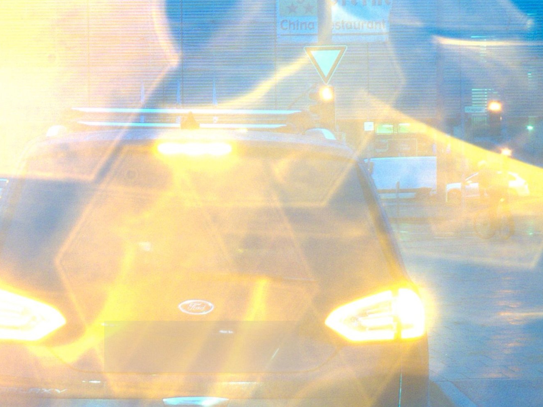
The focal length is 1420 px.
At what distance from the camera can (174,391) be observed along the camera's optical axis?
15.3 ft

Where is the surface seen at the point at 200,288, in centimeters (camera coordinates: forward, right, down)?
(472, -24, 28)

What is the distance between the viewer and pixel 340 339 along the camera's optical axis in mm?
4698

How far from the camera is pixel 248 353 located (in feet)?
15.6

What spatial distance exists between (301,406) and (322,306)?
336mm

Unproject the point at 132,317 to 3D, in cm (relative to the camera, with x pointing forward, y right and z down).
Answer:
(468, -46, 38)

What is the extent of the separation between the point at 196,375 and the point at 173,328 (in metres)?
0.18

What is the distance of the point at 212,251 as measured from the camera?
473 cm

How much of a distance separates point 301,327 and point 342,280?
21cm

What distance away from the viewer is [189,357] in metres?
4.70

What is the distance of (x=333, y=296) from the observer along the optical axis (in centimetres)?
475

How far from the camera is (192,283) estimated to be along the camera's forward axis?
4.72 metres

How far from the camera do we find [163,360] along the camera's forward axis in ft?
15.5

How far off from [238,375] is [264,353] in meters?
0.11

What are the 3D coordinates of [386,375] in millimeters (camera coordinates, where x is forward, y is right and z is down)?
(4760, 386, 573)

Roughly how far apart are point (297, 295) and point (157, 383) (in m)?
0.55

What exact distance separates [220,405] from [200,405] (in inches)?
3.5

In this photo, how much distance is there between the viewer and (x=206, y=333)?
470cm
